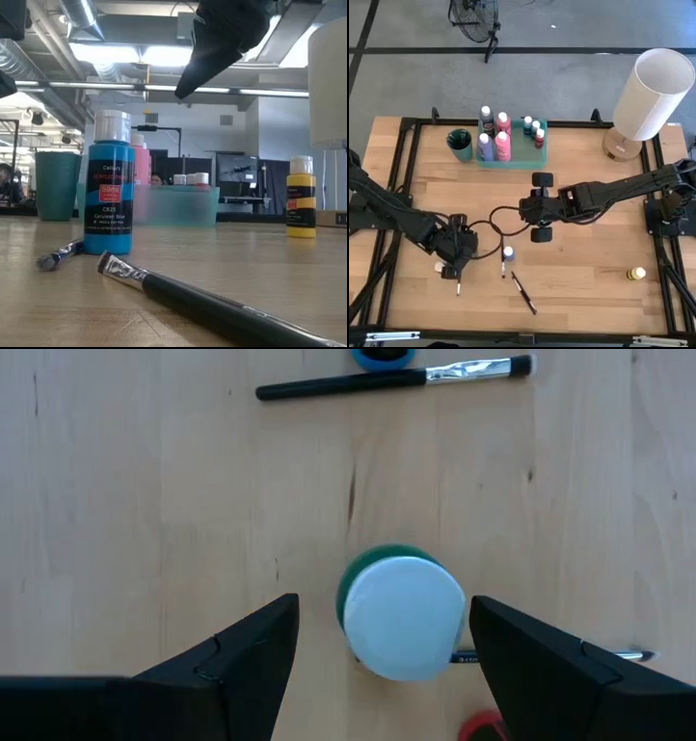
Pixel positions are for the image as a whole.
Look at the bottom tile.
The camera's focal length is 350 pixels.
The gap between the jaw tips and the upright green bottle seen at (402, 614) is about 0.035 m.
